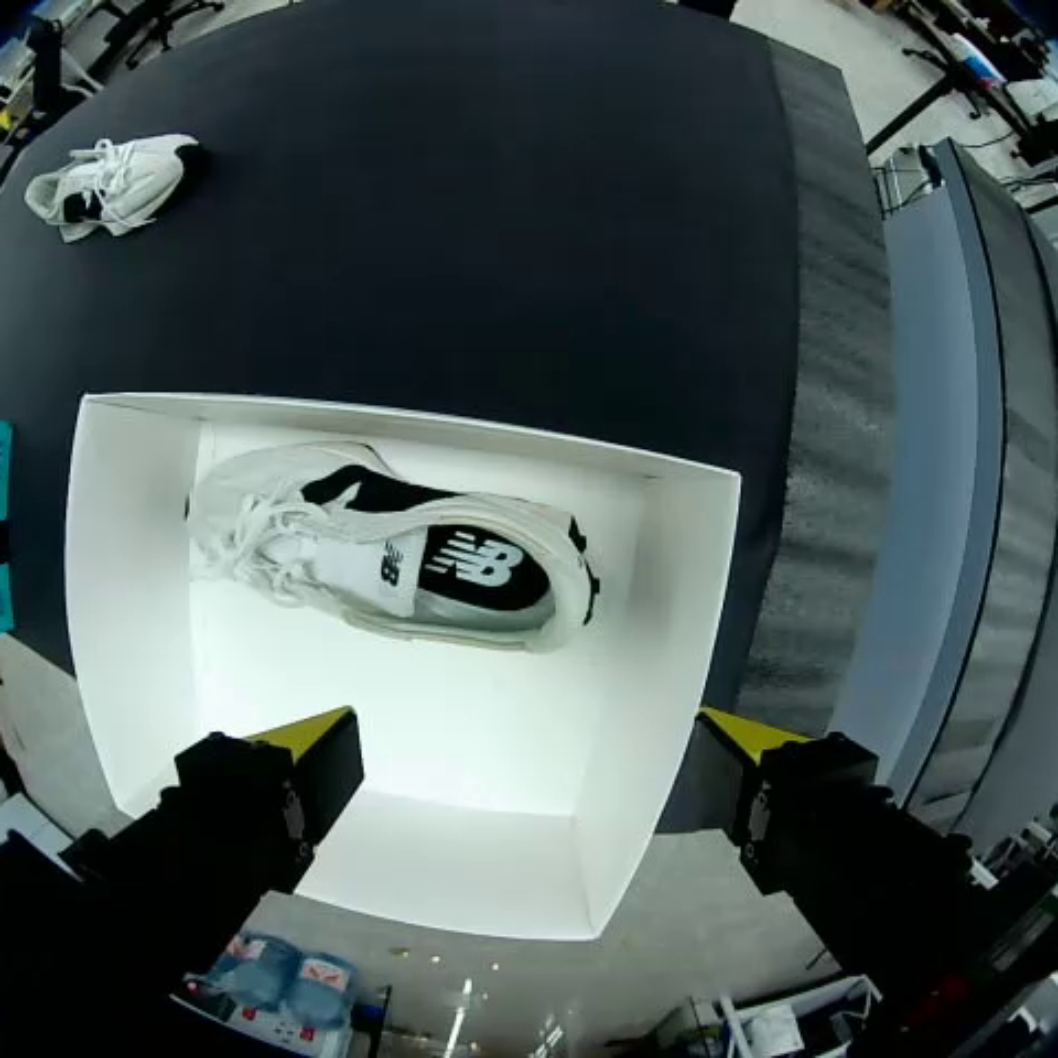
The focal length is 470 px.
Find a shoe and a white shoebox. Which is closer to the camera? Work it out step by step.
Shoe: pixel (309, 523), depth ≈ 24.3 cm
White shoebox: pixel (521, 770), depth ≈ 35.1 cm
Depths: 24.3 < 35.1
Closer: shoe
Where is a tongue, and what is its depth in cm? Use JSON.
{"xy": [380, 574], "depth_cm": 24.6}
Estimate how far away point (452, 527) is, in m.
0.29
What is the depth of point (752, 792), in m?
0.07
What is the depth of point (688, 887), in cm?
38.7
